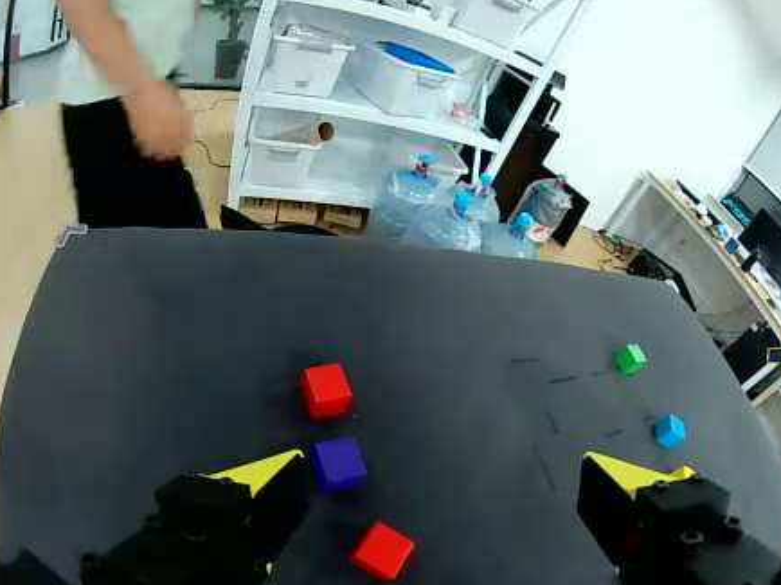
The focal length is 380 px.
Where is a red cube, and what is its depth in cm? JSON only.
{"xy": [326, 391], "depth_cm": 27.2}
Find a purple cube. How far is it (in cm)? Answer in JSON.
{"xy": [339, 463], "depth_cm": 23.9}
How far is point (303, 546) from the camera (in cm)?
21.3
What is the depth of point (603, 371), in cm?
47.6
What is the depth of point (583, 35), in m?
1.68
